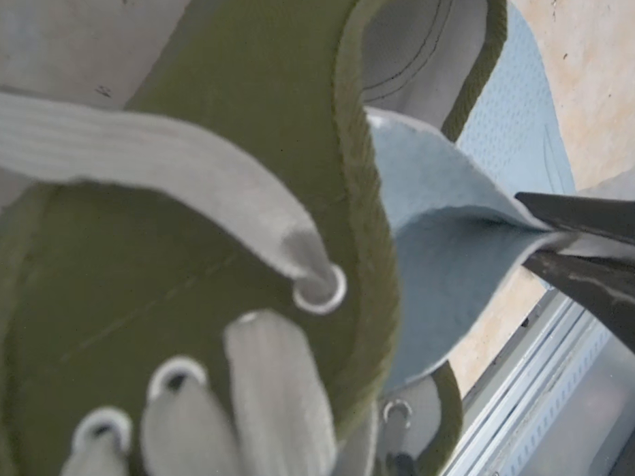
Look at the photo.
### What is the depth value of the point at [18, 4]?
The camera is 0.125 meters from the point at [18, 4].

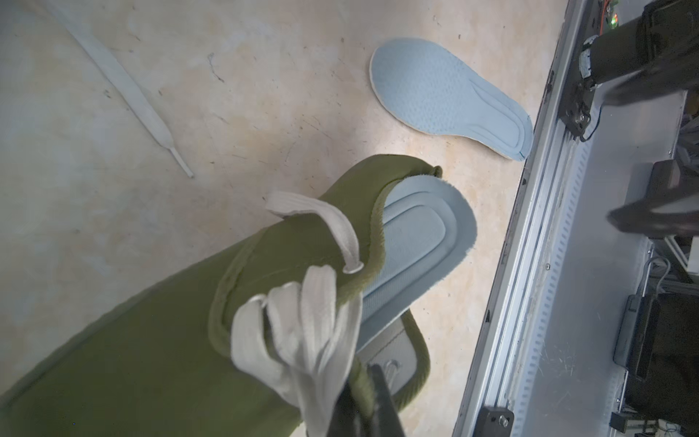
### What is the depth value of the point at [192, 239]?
The camera is 0.162 meters from the point at [192, 239].

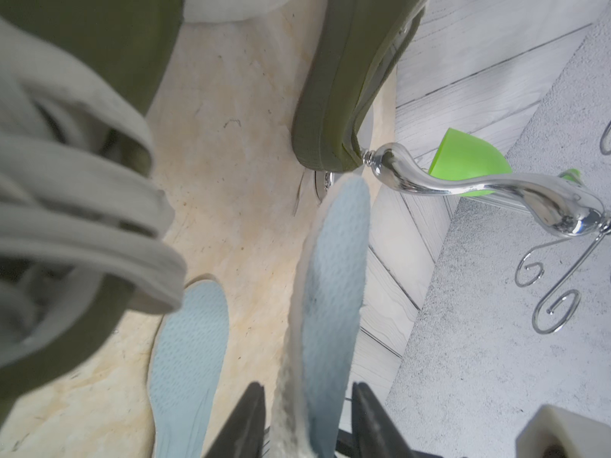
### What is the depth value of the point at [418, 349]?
The camera is 0.623 meters from the point at [418, 349].

